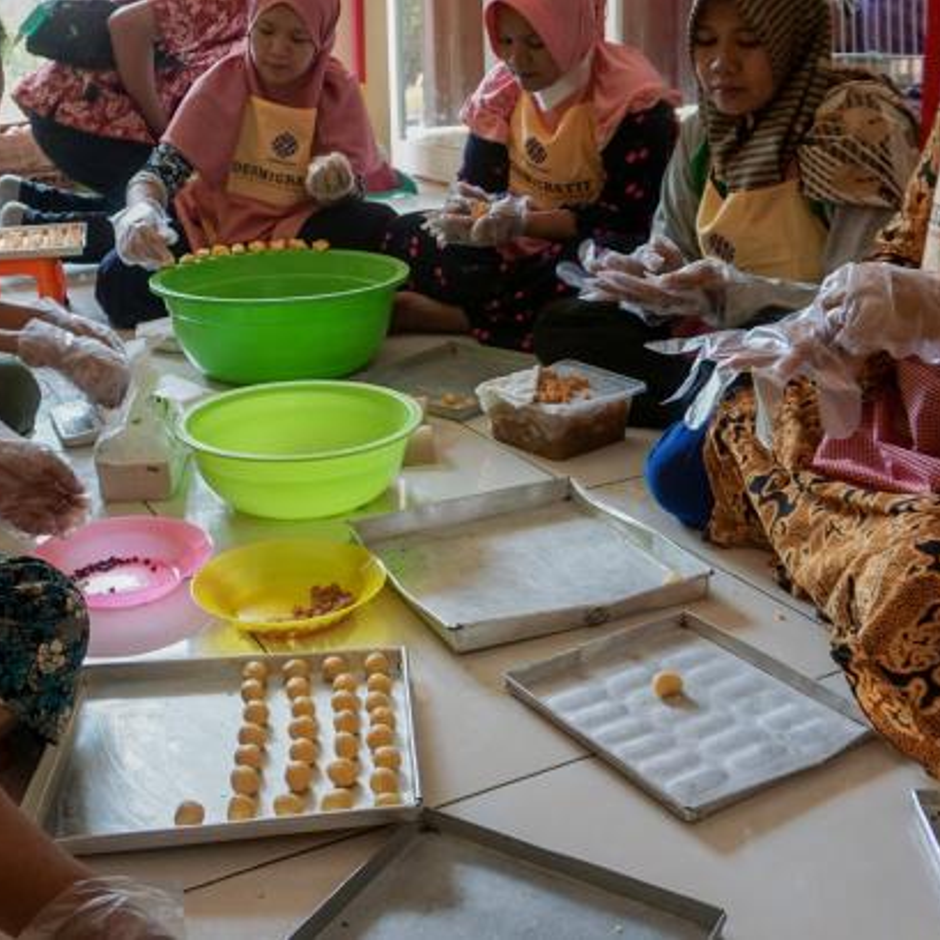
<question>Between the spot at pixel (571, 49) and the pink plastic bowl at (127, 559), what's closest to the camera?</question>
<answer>The pink plastic bowl at (127, 559)</answer>
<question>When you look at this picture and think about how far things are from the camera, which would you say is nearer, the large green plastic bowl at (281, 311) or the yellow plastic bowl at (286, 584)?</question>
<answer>The yellow plastic bowl</answer>
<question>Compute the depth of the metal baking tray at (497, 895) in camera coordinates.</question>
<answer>About 1.39 metres</answer>
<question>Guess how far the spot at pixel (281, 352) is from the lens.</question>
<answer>About 2.63 metres</answer>
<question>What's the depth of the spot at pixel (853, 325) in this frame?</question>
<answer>About 1.63 metres</answer>
